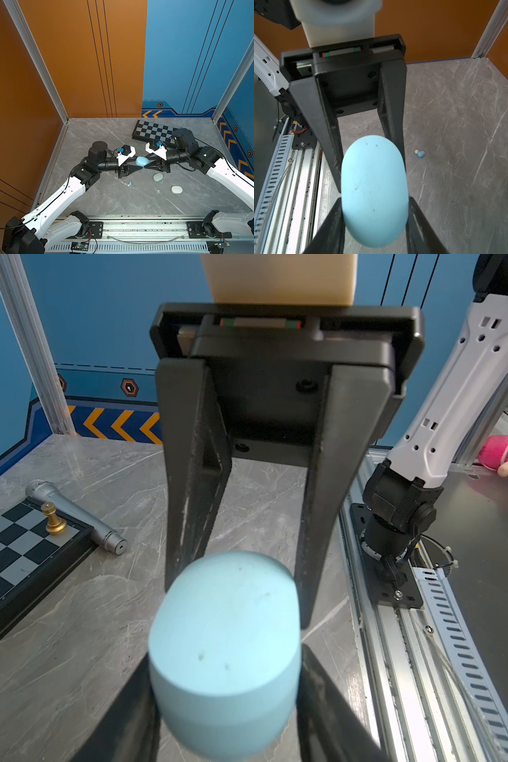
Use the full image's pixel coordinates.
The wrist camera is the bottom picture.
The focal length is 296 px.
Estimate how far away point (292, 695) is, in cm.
7.1
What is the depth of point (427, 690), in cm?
34.0
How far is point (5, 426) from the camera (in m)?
0.676
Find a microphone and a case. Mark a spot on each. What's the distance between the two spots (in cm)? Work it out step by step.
Microphone: pixel (72, 514), depth ≈ 49.4 cm
Case: pixel (224, 599), depth ≈ 8.2 cm
Difference across the image ≈ 25.9 cm
Depth difference = 49.4 - 8.2 = 41.2 cm
Distance = √(difference across the image² + depth difference²) = √(25.9² + 41.2²) = 48.7 cm
